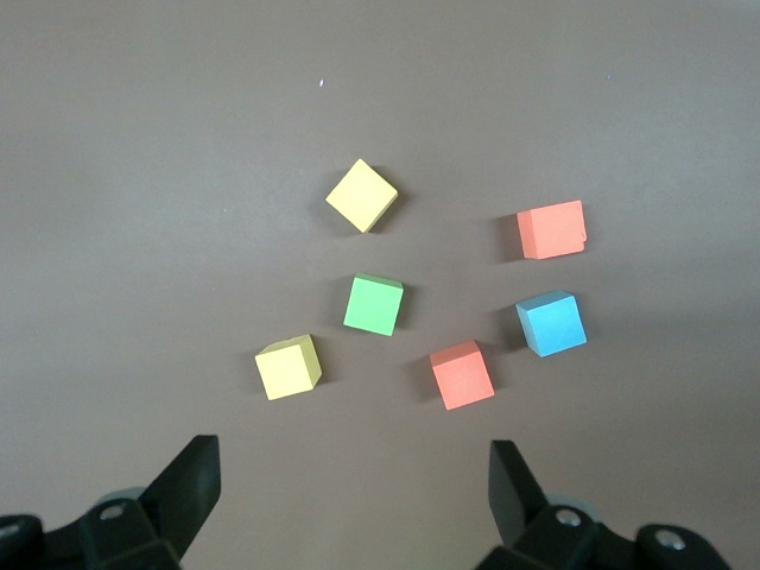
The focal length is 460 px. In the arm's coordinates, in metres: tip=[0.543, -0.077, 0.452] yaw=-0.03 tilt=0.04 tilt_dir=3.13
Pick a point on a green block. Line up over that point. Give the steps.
Green block: at (375, 304)
Going straight down, the gripper lands at: (389, 312)
Error right in the image: about -0.016 m
Error up in the image: about 0.010 m
Image right, in the arm's axes = (cos(yaw), sin(yaw)) = (cos(-0.03), sin(-0.03)) = (1.000, -0.030)
Image up, in the arm's axes = (-sin(yaw), cos(yaw)) = (0.030, 1.000)
Move = error right * image right + error up * image up = -0.016 * (1.000, -0.030) + 0.010 * (0.030, 1.000) = (-0.016, 0.010) m
Goal = tip + move = (0.543, -0.077) + (-0.016, 0.010) = (0.527, -0.067) m
Distance to move = sqrt((-0.016)^2 + 0.010^2) = 0.019 m
Lined up to begin with (within 0.02 m)? 0.019 < 0.02, so yes
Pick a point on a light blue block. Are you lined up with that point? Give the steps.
Light blue block: at (551, 324)
Going straight down, the gripper lands at: (389, 312)
Error right in the image: about 0.197 m
Error up in the image: about -0.018 m
Image right, in the arm's axes = (cos(yaw), sin(yaw)) = (cos(-0.03), sin(-0.03)) = (1.000, -0.030)
Image up, in the arm's axes = (-sin(yaw), cos(yaw)) = (0.030, 1.000)
Move = error right * image right + error up * image up = 0.197 * (1.000, -0.030) + (-0.018) * (0.030, 1.000) = (0.196, -0.024) m
Goal = tip + move = (0.543, -0.077) + (0.196, -0.024) = (0.739, -0.101) m
Distance to move = sqrt(0.196^2 + (-0.024)^2) = 0.197 m
Lined up (within 0.02 m)? 0.197 >= 0.02, so no
